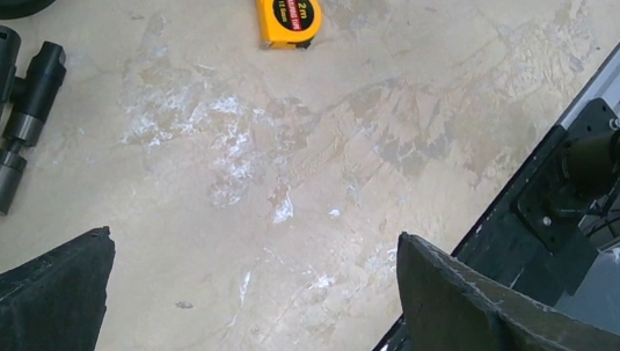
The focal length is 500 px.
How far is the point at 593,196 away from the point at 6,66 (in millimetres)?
532

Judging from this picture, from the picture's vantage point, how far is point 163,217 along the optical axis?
15.09 inches

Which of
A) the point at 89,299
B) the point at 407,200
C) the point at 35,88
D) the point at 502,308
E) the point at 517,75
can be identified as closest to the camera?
the point at 502,308

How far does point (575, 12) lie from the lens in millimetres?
624

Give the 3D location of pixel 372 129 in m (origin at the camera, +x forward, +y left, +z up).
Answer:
(0.474, -0.058, 0.044)

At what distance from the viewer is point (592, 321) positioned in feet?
1.733

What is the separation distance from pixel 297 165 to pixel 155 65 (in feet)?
0.478

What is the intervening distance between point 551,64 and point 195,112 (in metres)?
0.423

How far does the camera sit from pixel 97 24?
389mm

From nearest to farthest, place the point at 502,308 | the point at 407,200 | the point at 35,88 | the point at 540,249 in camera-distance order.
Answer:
the point at 502,308, the point at 35,88, the point at 407,200, the point at 540,249

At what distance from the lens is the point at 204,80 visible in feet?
1.365

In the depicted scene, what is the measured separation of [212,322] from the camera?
384mm

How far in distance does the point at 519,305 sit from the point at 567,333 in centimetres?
1.4

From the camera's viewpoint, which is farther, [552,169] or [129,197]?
[552,169]

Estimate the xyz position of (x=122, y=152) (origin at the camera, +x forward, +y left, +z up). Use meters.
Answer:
(0.379, 0.146, 0.018)

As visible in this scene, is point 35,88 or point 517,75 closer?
point 35,88

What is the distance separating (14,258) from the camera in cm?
33.7

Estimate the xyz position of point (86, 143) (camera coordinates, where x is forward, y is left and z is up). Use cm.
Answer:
(36.9, 17.1, 2.5)

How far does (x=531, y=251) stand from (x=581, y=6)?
1.090 feet

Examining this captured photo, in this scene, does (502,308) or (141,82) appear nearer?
(502,308)

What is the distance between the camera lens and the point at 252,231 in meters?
0.410

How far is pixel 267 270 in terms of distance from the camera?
0.409m

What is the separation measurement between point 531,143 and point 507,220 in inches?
3.93
